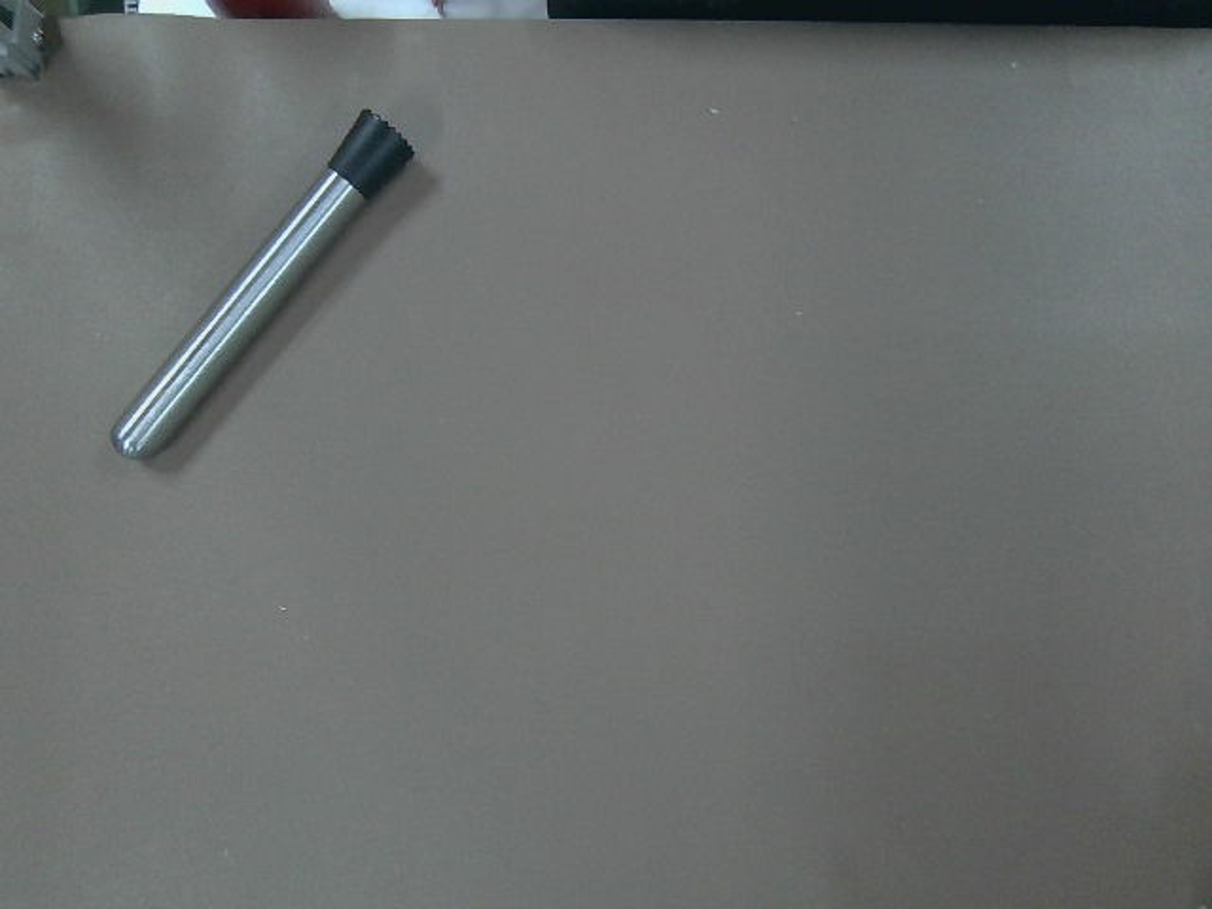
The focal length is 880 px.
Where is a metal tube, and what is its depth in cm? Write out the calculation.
Position in the image: (247, 313)
Edge pixels: (129, 458), (393, 128)
Apparent size = √((393 - 129)² + (458 - 128)²) = 423 px
True size ≈ 20.9 cm
Depth = focal length × true size / apparent size = 880 × 20.9 / 423 = 43.5 cm
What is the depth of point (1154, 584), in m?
0.425
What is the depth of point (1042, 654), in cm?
42.3
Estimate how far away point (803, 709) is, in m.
0.423
